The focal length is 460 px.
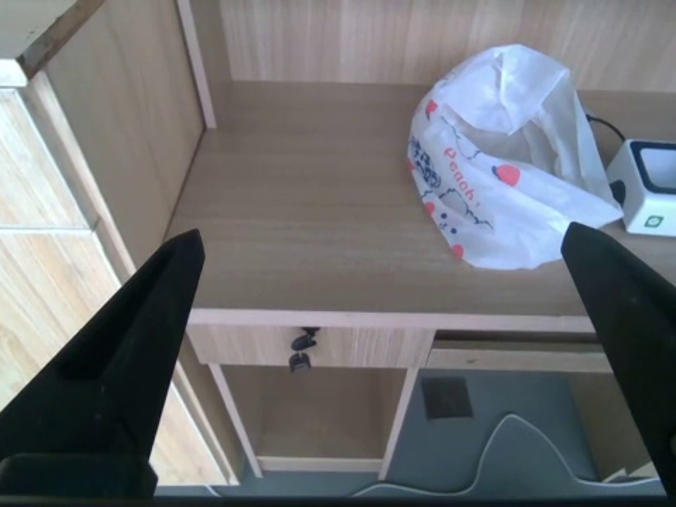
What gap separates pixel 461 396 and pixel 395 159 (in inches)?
30.08

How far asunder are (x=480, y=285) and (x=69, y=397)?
486mm

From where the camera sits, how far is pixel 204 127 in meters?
0.694

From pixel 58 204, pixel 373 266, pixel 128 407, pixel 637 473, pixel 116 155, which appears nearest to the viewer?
pixel 128 407

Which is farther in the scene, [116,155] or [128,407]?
[116,155]

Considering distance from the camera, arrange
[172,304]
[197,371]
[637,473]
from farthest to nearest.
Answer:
1. [637,473]
2. [197,371]
3. [172,304]

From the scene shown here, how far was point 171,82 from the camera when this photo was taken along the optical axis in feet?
1.848

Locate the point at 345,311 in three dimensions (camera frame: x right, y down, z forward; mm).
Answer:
(7, 63, 491)

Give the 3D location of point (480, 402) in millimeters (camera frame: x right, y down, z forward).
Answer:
(362, 381, 1178)

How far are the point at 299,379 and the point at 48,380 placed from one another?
1014mm

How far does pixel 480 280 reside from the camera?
1.716 ft

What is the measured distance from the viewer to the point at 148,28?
49.3cm

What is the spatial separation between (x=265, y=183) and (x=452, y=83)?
28.8 cm

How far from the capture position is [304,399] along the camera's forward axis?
1026 mm

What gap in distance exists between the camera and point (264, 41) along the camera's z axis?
29.09 inches

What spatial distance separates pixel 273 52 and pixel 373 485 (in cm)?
91.3

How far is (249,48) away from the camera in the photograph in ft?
2.451

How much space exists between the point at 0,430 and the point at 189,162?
607mm

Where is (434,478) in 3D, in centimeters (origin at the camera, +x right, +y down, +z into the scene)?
(22.1, 51.9, 105.9)

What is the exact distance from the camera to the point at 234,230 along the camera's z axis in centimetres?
56.4

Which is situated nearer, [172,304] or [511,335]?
[172,304]

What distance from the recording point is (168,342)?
0.359 feet

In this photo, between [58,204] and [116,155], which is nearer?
[58,204]
